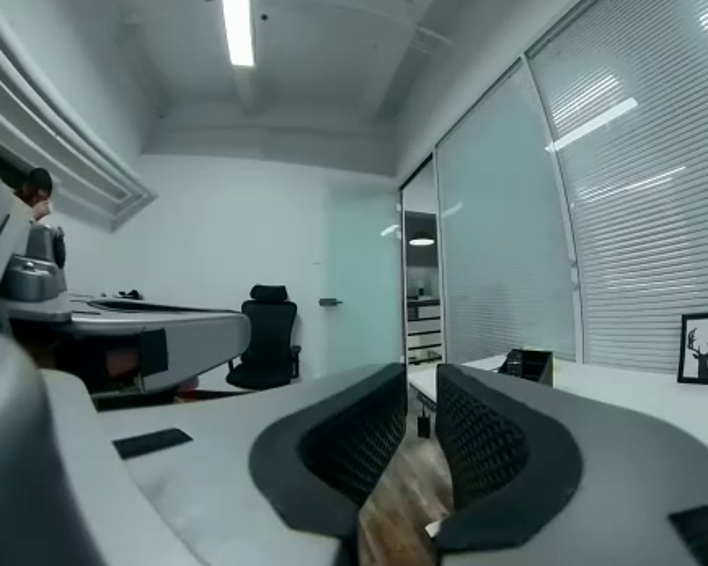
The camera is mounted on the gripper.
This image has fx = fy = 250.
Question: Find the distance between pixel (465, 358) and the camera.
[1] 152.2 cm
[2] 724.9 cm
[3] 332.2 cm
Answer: 1

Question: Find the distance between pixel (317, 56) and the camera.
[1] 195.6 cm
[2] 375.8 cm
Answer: 1

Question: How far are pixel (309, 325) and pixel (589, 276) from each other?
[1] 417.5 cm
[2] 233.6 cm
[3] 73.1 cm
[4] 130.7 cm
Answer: 2

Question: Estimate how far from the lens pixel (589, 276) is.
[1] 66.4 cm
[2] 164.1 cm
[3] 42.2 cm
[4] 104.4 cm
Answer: 1

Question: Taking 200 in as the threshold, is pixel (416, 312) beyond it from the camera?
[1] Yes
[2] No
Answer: 2

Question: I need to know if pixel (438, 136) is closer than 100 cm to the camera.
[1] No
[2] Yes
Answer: 1

